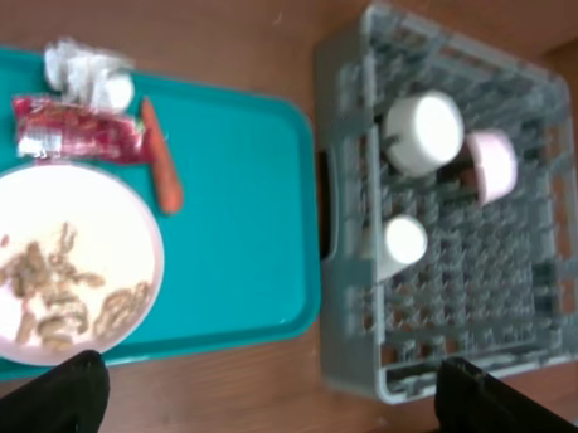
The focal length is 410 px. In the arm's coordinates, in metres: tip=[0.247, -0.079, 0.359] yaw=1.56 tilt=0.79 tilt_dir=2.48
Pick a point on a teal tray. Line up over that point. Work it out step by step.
Teal tray: pixel (239, 291)
Spot straight below the gripper: (81, 305)
Error right in the image ≈ 0.176 m
Error up in the image ≈ 0.015 m
Image right, in the arm's axes = (cos(yaw), sin(yaw)) = (cos(1.56), sin(1.56)) = (0.011, 1.000)
Image up, in the arm's axes = (-sin(yaw), cos(yaw)) = (-1.000, 0.011)
Move = error right * image right + error up * image up = 0.176 * (0.011, 1.000) + 0.015 * (-1.000, 0.011) = (-0.013, 0.176) m
New position = tip + move = (0.247, -0.079) + (-0.013, 0.176) = (0.234, 0.097) m
Length of the move = sqrt((-0.013)^2 + 0.176^2) = 0.176 m
Lined up before moving (within 0.02 m)? 0.176 >= 0.02, so no
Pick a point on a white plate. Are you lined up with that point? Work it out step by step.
White plate: pixel (43, 195)
Spot straight below the gripper: (81, 305)
Error right in the image ≈ -0.041 m
Error up in the image ≈ 0.104 m
Image right, in the arm's axes = (cos(yaw), sin(yaw)) = (cos(1.56), sin(1.56)) = (0.011, 1.000)
Image up, in the arm's axes = (-sin(yaw), cos(yaw)) = (-1.000, 0.011)
Move = error right * image right + error up * image up = -0.041 * (0.011, 1.000) + 0.104 * (-1.000, 0.011) = (-0.104, -0.040) m
New position = tip + move = (0.247, -0.079) + (-0.104, -0.040) = (0.143, -0.119) m
Length of the move = sqrt((-0.104)^2 + (-0.040)^2) = 0.111 m
Lined up (within 0.02 m)? 0.111 >= 0.02, so no
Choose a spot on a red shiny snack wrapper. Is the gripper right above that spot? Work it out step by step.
Red shiny snack wrapper: pixel (63, 130)
Spot straight below the gripper: (81, 305)
Error right in the image ≈ -0.030 m
Error up in the image ≈ 0.168 m
Image right, in the arm's axes = (cos(yaw), sin(yaw)) = (cos(1.56), sin(1.56)) = (0.011, 1.000)
Image up, in the arm's axes = (-sin(yaw), cos(yaw)) = (-1.000, 0.011)
Move = error right * image right + error up * image up = -0.030 * (0.011, 1.000) + 0.168 * (-1.000, 0.011) = (-0.168, -0.028) m
New position = tip + move = (0.247, -0.079) + (-0.168, -0.028) = (0.079, -0.107) m
Length of the move = sqrt((-0.168)^2 + (-0.028)^2) = 0.170 m
Lined up (within 0.02 m)? 0.170 >= 0.02, so no
